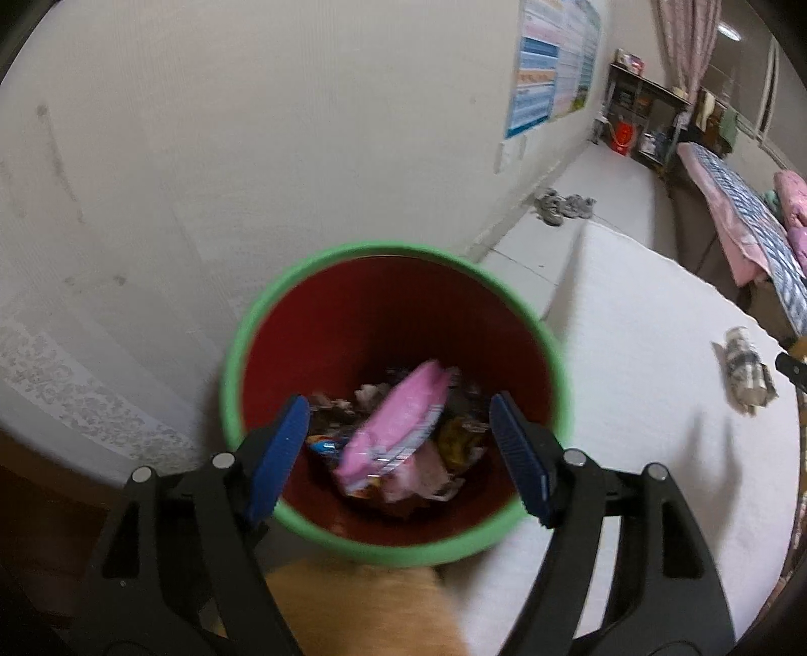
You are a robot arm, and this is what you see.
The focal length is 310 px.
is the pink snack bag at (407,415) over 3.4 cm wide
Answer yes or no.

Yes

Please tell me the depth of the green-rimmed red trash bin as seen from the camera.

30.3 cm

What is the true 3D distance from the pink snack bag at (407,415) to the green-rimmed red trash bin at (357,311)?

11.1 cm

